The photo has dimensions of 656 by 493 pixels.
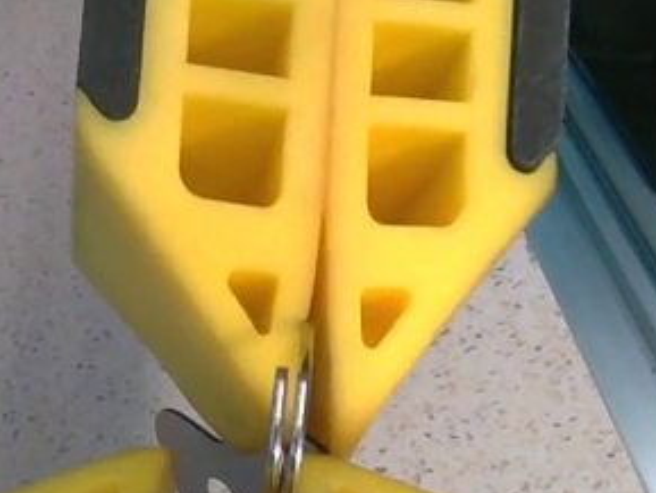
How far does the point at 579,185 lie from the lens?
39.1 centimetres

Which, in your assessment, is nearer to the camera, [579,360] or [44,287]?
[579,360]

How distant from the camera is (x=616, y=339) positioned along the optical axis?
0.340 metres

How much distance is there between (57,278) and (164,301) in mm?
337

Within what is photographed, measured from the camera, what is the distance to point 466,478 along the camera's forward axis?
1.013 feet

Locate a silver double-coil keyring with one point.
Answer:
[282, 455]

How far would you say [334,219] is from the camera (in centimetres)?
8.8

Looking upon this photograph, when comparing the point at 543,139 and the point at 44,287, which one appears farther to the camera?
the point at 44,287

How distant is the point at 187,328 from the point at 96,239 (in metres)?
0.014

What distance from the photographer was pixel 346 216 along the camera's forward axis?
0.289 ft

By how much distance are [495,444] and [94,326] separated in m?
0.175

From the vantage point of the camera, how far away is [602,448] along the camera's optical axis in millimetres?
308

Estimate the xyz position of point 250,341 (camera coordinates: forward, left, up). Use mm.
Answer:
(86, 8, -9)

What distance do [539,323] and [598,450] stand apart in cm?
5.3

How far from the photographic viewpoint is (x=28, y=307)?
39.7cm

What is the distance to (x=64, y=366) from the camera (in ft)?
1.217

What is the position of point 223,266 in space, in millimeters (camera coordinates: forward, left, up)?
(85, 10, -2)

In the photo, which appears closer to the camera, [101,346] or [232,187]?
[232,187]
